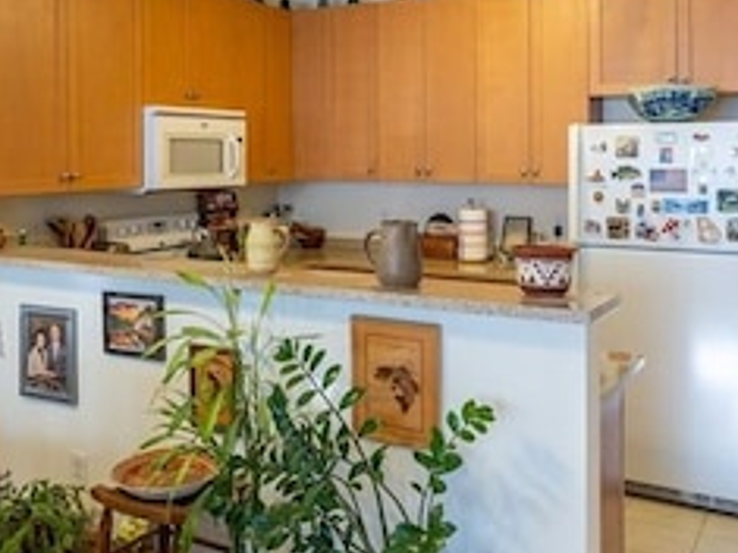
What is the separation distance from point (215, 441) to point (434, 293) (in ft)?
2.05

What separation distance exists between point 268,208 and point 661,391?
101 inches

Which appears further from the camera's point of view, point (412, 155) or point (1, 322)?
point (412, 155)

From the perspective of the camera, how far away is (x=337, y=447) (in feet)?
6.60

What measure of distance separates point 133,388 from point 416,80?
2.61 m

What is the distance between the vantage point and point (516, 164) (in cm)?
439

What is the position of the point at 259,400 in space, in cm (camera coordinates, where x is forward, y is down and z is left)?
(223, 31, 30)

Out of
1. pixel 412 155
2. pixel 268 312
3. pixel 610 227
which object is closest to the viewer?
pixel 268 312

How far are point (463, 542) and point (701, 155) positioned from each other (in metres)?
2.18

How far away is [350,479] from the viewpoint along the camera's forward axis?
2.11 meters

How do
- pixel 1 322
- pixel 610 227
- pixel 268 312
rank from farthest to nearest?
pixel 610 227
pixel 1 322
pixel 268 312

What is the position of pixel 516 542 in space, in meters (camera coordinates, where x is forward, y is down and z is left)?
(2.11, 0.61, -0.33)

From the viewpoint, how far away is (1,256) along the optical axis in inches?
111

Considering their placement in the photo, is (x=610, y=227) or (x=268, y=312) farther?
(x=610, y=227)

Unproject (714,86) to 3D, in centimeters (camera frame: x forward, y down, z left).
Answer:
(382, -85, -149)

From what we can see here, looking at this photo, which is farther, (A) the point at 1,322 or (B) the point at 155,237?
(B) the point at 155,237

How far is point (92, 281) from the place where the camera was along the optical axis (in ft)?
8.72

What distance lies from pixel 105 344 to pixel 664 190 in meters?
2.40

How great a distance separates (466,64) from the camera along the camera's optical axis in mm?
4441

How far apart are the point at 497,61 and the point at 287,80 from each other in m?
1.27

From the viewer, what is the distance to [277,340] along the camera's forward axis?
90.1 inches

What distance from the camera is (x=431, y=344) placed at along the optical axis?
6.85 feet

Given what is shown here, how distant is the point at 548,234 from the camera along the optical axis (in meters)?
4.67
